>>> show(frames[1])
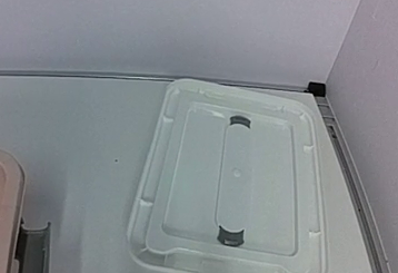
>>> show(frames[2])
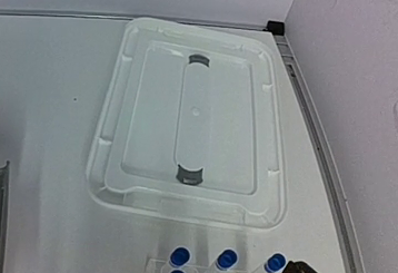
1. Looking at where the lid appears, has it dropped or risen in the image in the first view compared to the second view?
dropped
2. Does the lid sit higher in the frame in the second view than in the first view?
yes
